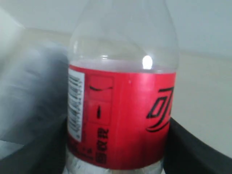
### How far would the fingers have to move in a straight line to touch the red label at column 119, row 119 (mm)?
41

